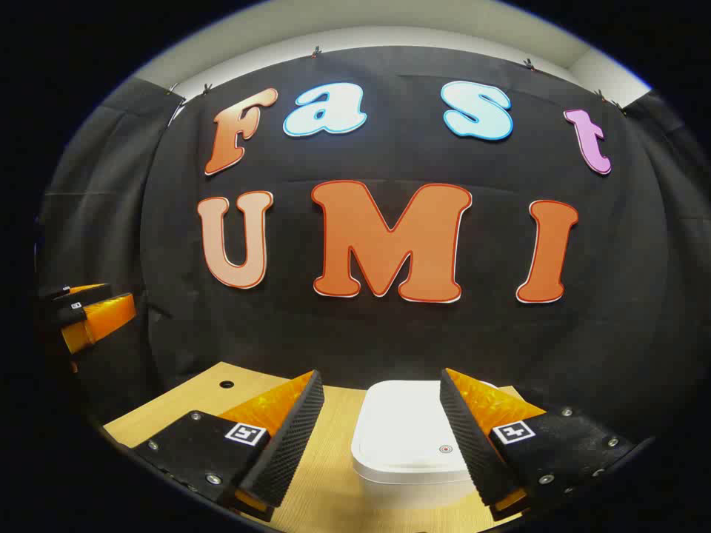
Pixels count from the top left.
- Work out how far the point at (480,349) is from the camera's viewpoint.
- 20.7 in
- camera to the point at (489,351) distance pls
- 20.6 in
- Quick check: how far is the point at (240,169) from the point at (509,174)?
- 26.4 in
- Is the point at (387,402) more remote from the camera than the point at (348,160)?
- nope
